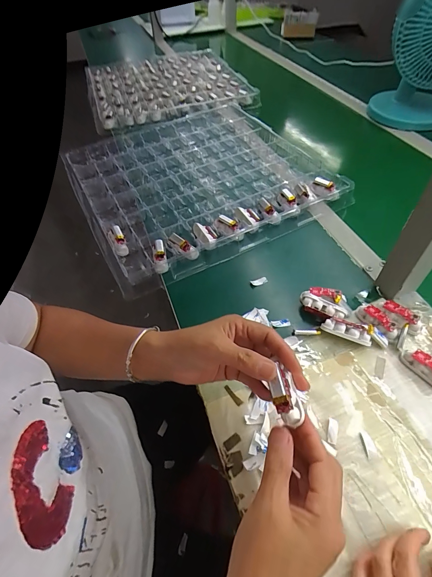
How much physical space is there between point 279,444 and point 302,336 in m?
0.190

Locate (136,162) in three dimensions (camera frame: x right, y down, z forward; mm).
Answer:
(-183, -290, 706)

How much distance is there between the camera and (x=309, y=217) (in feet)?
1.849

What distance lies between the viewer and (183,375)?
0.316 meters

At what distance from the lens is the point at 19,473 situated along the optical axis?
239 millimetres

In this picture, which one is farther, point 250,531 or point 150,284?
point 150,284

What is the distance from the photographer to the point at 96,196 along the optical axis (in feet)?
2.097

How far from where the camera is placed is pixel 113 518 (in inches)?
13.14

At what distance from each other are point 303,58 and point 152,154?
2.823 feet

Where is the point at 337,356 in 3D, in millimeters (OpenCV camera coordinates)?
(157, 87, 398)

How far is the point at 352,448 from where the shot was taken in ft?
1.087

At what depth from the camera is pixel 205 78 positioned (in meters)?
1.009

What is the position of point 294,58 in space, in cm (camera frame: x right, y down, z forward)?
(31.2, -91.0, 121.9)

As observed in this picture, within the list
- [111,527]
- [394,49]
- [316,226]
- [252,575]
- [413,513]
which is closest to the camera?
[252,575]

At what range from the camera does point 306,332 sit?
0.413m

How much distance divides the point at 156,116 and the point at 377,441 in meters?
0.900

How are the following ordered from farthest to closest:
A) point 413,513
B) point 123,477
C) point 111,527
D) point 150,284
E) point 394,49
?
point 394,49 > point 150,284 > point 123,477 > point 111,527 > point 413,513

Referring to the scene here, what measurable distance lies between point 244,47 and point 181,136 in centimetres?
100.5

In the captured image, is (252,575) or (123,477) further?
(123,477)

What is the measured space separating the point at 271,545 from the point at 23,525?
0.174 metres

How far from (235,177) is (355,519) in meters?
0.591

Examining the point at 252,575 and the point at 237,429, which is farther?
the point at 237,429

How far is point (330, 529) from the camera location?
21.3 centimetres
